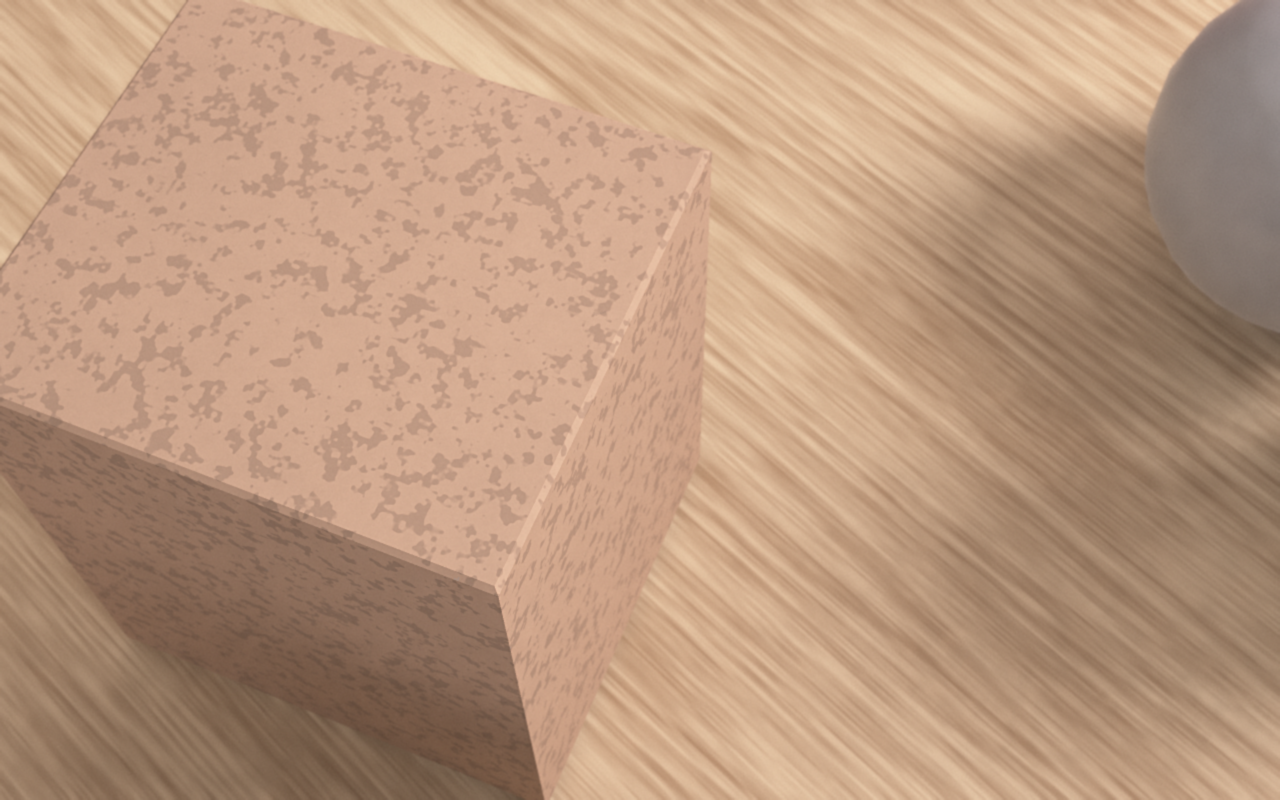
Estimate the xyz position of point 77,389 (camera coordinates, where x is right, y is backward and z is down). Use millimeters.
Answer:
(-72, -219, -1)

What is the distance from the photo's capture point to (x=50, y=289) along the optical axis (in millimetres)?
226

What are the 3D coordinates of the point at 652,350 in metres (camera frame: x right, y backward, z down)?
(0.002, -0.244, -0.007)

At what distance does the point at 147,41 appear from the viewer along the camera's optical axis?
371 mm

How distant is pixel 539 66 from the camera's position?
366 millimetres

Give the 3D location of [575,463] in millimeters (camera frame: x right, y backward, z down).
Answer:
(-8, -221, 8)

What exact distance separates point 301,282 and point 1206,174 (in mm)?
160

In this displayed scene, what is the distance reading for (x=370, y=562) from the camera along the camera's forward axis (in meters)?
0.213

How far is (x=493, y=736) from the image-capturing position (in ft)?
0.860

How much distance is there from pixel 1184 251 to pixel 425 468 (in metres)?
0.162

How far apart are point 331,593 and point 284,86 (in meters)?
0.072

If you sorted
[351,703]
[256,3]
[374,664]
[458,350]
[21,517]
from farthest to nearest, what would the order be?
1. [256,3]
2. [21,517]
3. [351,703]
4. [374,664]
5. [458,350]

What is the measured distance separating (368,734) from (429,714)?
0.107ft

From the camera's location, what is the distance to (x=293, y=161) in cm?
23.6

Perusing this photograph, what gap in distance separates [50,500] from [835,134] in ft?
0.594

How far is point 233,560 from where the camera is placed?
0.237 metres

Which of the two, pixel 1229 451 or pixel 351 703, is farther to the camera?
pixel 1229 451

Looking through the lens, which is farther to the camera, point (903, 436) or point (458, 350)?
point (903, 436)

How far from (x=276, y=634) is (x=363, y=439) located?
0.060 metres

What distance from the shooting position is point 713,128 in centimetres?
35.8

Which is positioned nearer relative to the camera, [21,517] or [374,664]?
[374,664]

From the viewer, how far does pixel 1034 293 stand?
13.27 inches

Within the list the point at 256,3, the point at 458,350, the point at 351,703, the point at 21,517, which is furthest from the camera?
the point at 256,3
